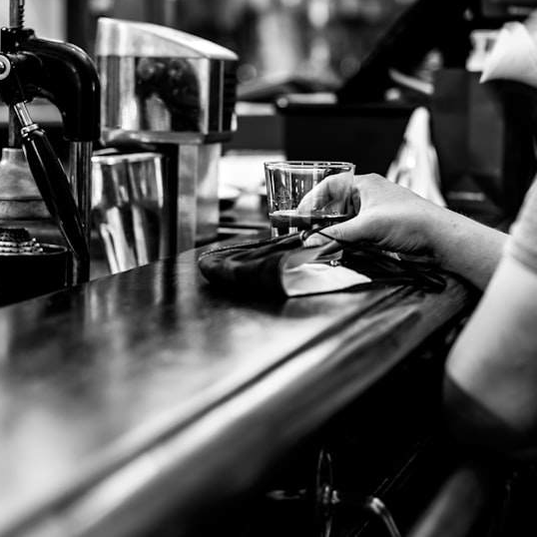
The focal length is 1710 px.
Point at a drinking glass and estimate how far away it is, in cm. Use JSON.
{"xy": [307, 195], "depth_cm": 177.2}
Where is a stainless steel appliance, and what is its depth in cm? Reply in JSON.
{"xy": [171, 114], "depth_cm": 208.5}
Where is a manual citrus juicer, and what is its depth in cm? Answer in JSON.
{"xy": [28, 161], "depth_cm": 170.9}
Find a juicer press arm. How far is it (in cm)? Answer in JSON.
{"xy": [39, 153], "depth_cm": 170.4}
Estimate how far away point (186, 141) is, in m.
2.093
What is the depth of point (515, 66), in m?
2.386
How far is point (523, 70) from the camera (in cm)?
239.1
